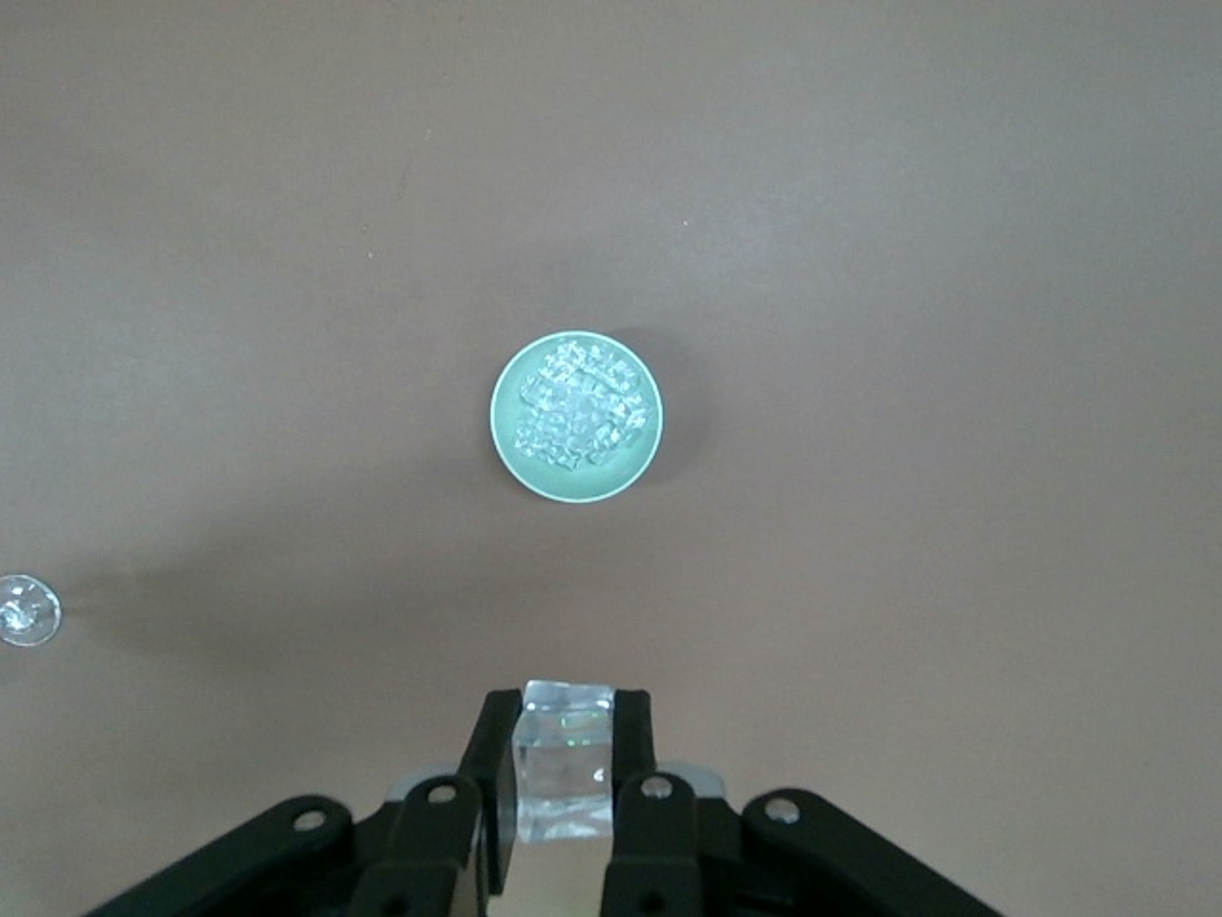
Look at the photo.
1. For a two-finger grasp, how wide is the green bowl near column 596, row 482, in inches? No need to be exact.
5 inches
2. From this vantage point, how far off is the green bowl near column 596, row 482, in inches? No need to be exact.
24 inches
